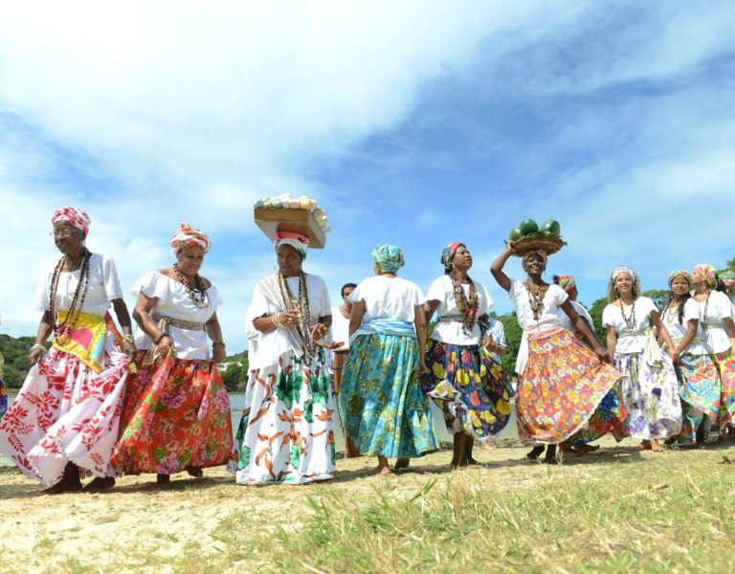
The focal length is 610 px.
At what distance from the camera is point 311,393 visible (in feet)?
16.5

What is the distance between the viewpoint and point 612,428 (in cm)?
582

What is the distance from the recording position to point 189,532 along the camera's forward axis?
10.3 feet

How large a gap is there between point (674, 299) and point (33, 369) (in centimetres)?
732

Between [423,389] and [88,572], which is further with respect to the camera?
[423,389]

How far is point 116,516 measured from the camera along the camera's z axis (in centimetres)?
362

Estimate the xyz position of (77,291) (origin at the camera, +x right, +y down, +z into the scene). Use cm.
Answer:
(-232, 3, 487)

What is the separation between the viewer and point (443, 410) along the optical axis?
5.52m

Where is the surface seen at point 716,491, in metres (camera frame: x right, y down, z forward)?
(1.73, 1.01, 3.02)

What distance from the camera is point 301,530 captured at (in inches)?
114

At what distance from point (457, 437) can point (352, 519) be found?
9.50ft

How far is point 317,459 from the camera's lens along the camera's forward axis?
4824 mm

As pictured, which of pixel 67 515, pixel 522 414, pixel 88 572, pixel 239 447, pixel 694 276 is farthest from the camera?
pixel 694 276

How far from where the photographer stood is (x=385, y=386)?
5.35 meters

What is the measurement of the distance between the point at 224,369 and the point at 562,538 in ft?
12.6

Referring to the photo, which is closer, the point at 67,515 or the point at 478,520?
the point at 478,520

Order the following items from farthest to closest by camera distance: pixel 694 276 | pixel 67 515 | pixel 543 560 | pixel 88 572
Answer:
pixel 694 276
pixel 67 515
pixel 88 572
pixel 543 560

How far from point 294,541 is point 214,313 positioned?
3.03 metres

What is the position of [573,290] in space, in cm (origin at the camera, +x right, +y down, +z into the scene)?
(240, 4, 709)

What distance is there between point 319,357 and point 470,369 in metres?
1.43

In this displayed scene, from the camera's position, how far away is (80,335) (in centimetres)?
488

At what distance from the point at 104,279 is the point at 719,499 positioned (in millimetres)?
4473

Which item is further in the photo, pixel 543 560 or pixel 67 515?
pixel 67 515
